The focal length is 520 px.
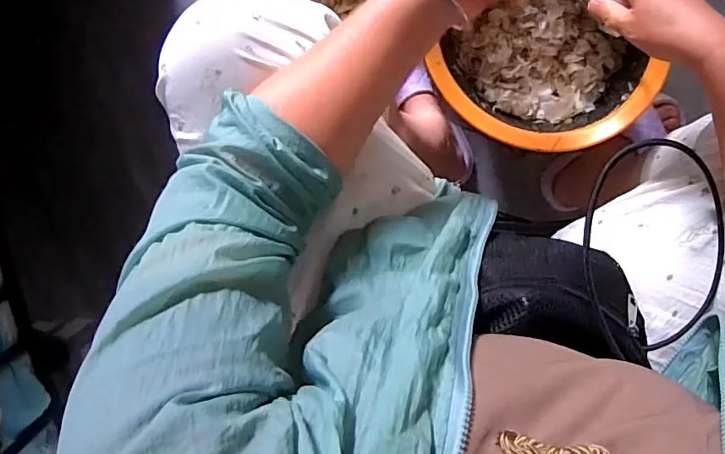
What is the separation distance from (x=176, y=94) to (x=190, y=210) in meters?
0.128

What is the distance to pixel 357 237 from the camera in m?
0.411

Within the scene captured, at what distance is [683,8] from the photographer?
0.290 meters

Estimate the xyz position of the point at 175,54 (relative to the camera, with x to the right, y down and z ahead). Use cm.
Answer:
(-15.4, -13.2, 37.9)

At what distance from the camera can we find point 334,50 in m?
0.352

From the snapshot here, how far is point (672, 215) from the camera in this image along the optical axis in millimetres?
383

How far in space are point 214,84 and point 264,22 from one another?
2.53 inches

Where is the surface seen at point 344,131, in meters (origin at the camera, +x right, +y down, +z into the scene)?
(-0.013, -0.066, 0.361)

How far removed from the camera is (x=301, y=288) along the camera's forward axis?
0.424 m

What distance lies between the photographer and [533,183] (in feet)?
2.469

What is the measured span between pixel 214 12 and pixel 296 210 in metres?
0.172

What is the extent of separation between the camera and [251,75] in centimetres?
37.3

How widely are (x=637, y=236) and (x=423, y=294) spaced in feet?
0.779

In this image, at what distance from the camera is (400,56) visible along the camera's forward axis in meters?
0.358

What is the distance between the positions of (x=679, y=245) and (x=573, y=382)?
0.654ft

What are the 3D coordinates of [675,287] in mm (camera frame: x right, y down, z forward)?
(258, 52, 376)

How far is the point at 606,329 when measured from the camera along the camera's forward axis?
0.332m
